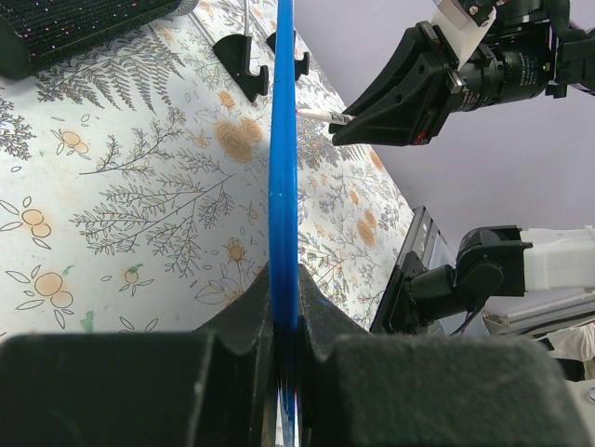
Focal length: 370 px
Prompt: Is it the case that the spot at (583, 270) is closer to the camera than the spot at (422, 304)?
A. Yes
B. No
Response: A. Yes

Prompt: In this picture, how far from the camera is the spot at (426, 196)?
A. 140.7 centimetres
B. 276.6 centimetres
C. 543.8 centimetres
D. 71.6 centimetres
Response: D. 71.6 centimetres

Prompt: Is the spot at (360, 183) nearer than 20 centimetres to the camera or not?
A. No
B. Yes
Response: A. No

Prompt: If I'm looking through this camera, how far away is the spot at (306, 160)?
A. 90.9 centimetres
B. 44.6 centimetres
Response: B. 44.6 centimetres

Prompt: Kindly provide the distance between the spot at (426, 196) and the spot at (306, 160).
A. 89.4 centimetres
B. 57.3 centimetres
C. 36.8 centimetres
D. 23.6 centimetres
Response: C. 36.8 centimetres

